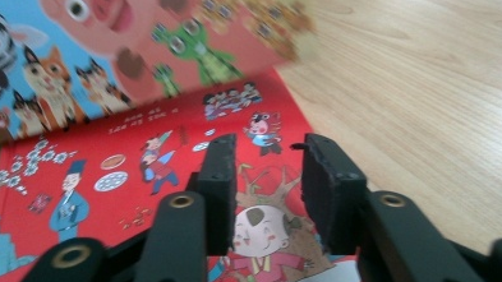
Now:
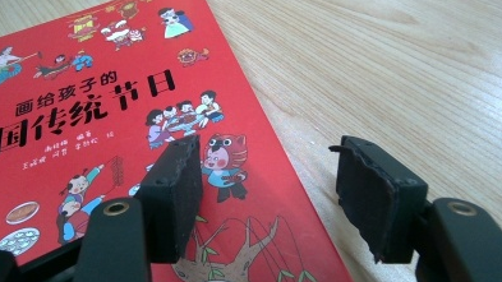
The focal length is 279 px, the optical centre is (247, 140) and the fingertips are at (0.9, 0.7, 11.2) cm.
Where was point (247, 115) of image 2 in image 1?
[279, 99]
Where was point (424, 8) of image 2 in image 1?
[416, 27]
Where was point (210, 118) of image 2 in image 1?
[252, 100]
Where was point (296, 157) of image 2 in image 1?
[317, 130]
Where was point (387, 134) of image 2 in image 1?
[386, 117]
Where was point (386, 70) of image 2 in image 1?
[385, 72]
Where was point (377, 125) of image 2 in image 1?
[378, 110]
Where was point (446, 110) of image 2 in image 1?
[430, 101]
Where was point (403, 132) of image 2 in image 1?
[397, 115]
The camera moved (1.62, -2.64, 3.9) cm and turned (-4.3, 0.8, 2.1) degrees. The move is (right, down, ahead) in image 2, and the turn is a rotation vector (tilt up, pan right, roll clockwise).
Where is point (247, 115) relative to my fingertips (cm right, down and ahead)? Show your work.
In image 1: (279, 99)
Lens distortion: small
Corrected for the turn = (279, 99) rotated by (4.3, -0.8, -2.1) degrees = (274, 76)
Disparity in y = 76 - 115 = -39 px
Pixels from centre = 76 - 140 = -64 px
Depth = (focal length × move down - pixels from centre × move ahead) / disparity = (279 × (-2.64) - (-64) × 3.9) / (-39) = (-736.56 - (-249.6)) / (-39) = -486.96 / (-39) = 12.5 cm
Right of the camera = (x - centre x) × depth / focal length = (247 - 247) × 12.5 / 279 = 0.0 cm
Down from the camera = (y - centre y) × depth / focal length = (115 - 140) × 12.5 / 279 = -1.1 cm
From the fingertips = (right, down, depth) - fingertips = (0.0, -1.1, 12.5) - (0.9, 0.7, 11.2) = (-0.9, -1.8, 1.3) cm
Is that point where the fingertips would close? no
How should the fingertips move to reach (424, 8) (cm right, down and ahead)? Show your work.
In image 1: (416, 27)
Lens distortion: small
Corrected for the turn = (416, 27) rotated by (4.3, -0.8, -2.1) degrees = (412, -3)
Disparity in x = 412 - 424 = -12 px
Pixels from centre = 412 - 247 = 165 px
Depth = (focal length × move right - pixels from centre × move ahead) / disparity = (279 × 1.62 - 165 × 3.9) / (-12) = (451.98 - 643.5) / (-12) = -191.52 / (-12) = 16.0 cm
Right of the camera ≈ 10.3 cm
Down from the camera ≈ -7.7 cm
From the fingertips = (right, down, depth) - fingertips = (10.3, -7.7, 16.0) - (0.9, 0.7, 11.2) = (9.4, -8.4, 4.8) cm
Is that point where the fingertips would close? no
